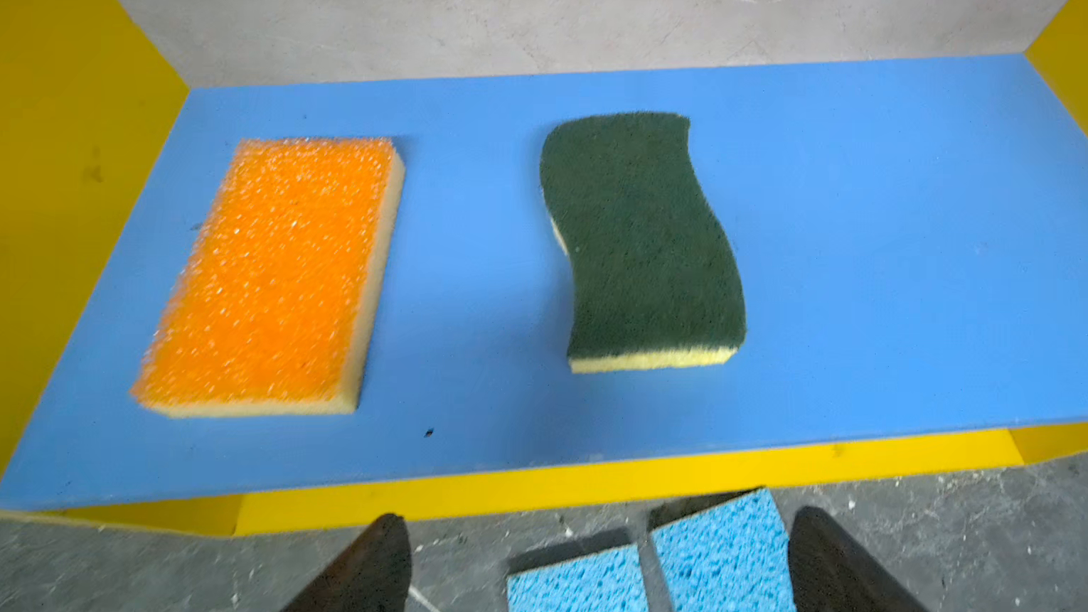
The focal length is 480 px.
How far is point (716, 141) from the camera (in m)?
0.25
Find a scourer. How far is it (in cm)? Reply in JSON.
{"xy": [636, 229], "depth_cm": 19.3}
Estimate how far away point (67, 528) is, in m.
0.29
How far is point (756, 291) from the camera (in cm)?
21.0
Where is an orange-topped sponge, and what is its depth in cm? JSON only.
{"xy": [267, 323], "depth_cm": 17.8}
